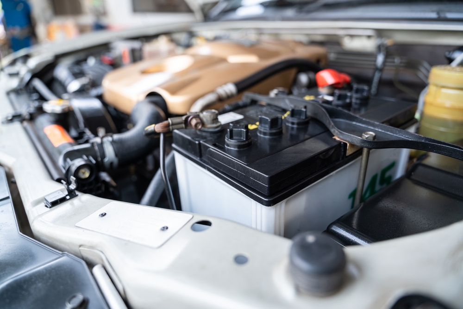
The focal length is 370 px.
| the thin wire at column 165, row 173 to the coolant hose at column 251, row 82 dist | 26 cm |
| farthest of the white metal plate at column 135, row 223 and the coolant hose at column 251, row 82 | the coolant hose |
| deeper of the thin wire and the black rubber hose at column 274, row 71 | the black rubber hose |
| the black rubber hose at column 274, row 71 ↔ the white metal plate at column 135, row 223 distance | 44 cm |
